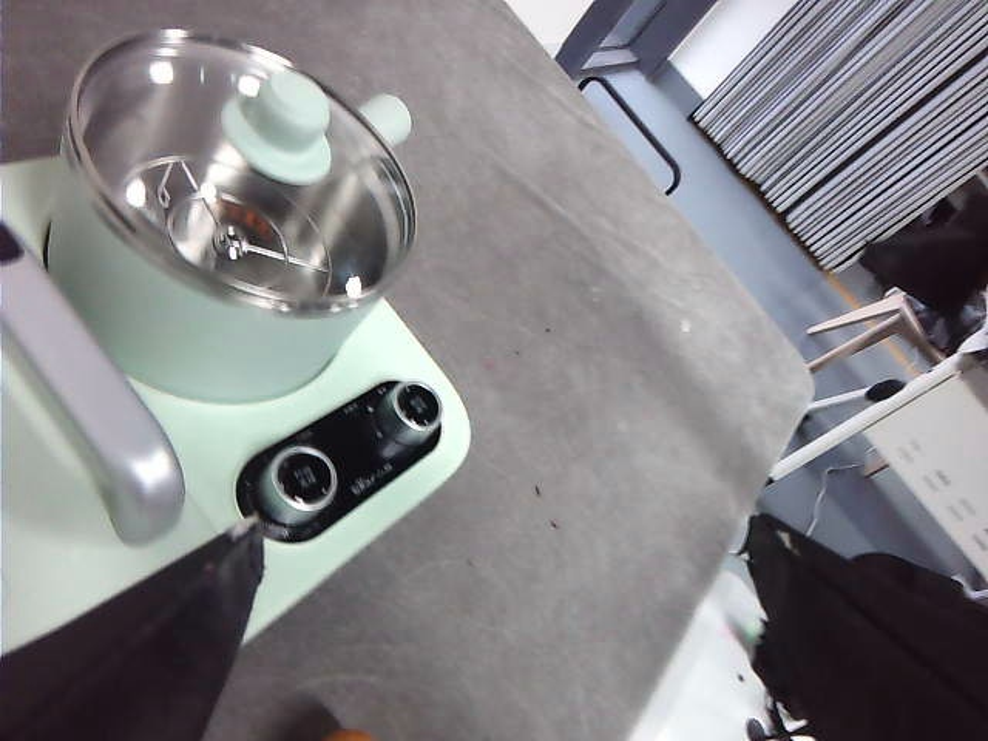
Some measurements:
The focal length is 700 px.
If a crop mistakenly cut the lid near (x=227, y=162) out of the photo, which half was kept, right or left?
right

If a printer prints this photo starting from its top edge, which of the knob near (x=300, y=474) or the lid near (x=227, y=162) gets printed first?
the lid

